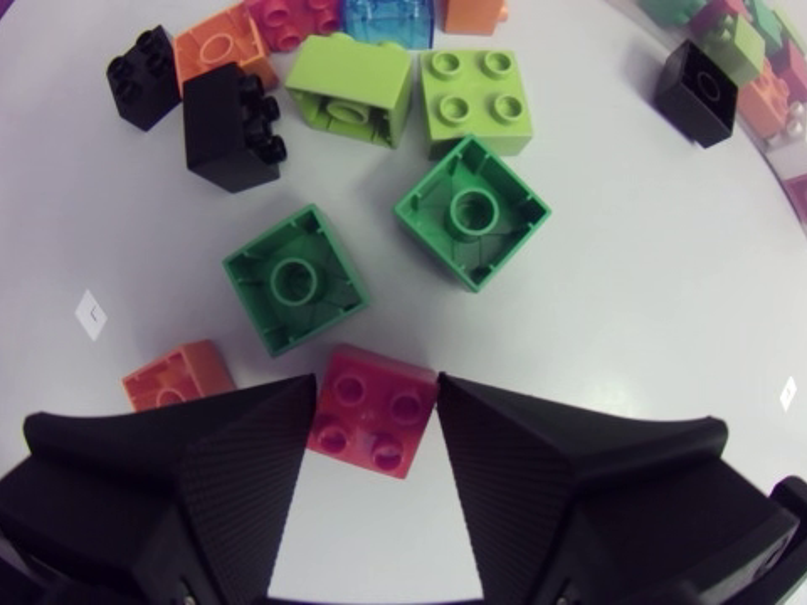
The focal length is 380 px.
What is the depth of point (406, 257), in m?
0.121
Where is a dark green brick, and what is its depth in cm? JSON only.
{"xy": [293, 279], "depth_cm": 11.0}
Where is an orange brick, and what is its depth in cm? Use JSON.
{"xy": [180, 373], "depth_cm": 10.8}
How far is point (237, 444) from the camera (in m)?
0.067
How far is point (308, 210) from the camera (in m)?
0.100
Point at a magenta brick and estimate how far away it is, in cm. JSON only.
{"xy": [372, 414], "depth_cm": 10.2}
